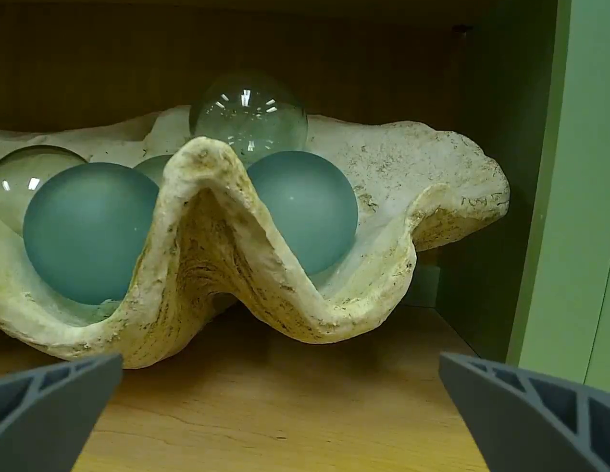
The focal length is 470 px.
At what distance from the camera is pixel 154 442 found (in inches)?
9.95

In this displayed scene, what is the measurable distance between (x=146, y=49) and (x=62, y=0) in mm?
125

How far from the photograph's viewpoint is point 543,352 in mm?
300

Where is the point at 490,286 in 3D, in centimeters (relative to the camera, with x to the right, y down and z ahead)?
(16.3, 4.5, 40.7)

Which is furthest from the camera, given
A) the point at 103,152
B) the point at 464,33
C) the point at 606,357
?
the point at 464,33

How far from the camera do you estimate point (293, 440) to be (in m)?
0.272

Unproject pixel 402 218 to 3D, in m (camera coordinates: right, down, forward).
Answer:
(0.060, -0.011, 0.288)

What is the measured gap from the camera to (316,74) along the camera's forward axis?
0.557 meters

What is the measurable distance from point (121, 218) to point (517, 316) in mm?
261

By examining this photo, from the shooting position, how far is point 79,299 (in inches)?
10.70

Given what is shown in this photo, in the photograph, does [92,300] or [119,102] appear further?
[119,102]

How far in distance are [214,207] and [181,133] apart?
0.265 metres

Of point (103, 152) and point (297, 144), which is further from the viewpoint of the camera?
point (103, 152)

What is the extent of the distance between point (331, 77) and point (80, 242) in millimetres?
392

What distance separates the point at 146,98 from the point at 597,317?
52.1cm

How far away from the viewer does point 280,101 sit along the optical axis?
380 mm

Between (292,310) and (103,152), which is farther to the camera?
(103,152)

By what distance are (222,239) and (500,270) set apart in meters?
0.254

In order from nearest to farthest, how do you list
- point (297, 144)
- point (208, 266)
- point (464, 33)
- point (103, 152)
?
point (208, 266) < point (297, 144) < point (103, 152) < point (464, 33)

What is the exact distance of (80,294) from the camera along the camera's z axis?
0.269 m

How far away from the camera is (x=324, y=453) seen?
0.863ft

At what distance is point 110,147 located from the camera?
482 mm

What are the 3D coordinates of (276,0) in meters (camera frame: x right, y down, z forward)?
(-0.030, -0.259, 0.498)
